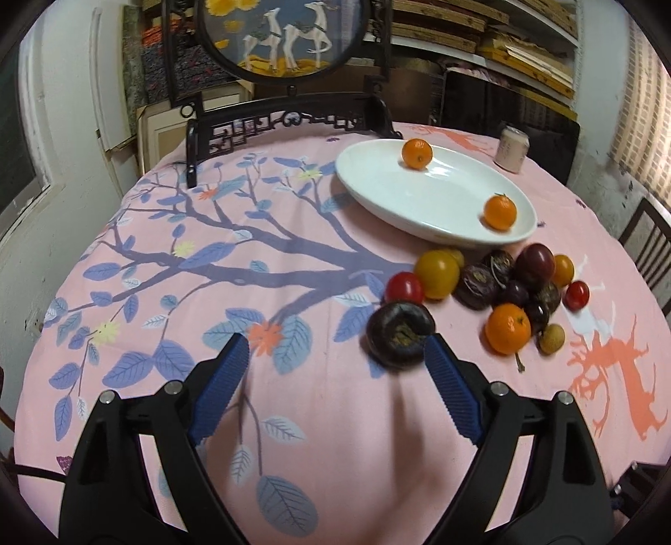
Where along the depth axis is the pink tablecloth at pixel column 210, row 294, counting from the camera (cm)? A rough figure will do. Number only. 19
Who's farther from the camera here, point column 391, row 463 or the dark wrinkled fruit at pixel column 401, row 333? dark wrinkled fruit at pixel column 401, row 333
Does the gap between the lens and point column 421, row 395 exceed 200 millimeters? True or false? False
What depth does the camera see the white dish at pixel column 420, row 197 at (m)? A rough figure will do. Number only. 0.29
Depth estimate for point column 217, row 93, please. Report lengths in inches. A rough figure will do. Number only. 35
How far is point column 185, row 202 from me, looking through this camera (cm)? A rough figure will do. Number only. 29
